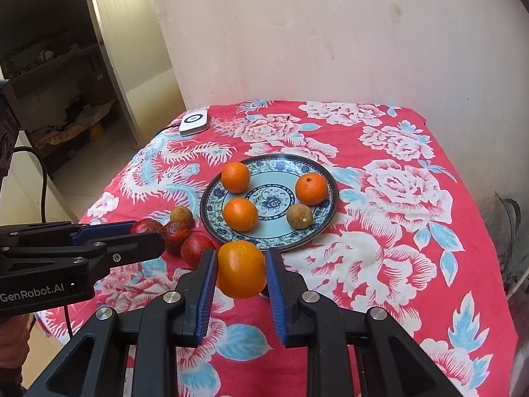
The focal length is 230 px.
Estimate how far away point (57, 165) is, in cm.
213.5
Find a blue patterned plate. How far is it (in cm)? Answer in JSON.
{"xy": [320, 228], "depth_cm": 19.1}
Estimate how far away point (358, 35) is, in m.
0.32
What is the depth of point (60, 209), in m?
0.94
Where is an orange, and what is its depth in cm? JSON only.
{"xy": [241, 269], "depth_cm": 11.4}
